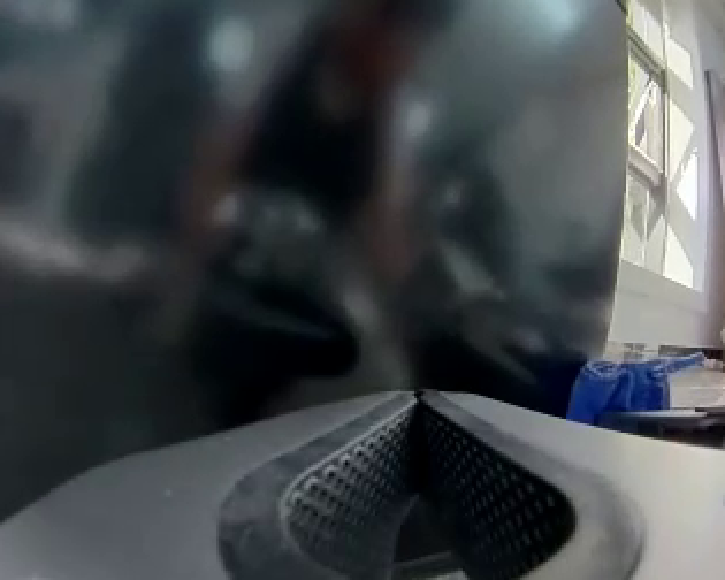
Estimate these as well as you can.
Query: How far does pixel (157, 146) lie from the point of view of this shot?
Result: 11.2 cm
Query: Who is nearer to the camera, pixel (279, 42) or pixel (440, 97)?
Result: pixel (279, 42)
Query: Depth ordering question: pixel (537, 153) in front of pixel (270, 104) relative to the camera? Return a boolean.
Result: false
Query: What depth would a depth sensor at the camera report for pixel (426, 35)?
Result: 13.9 cm
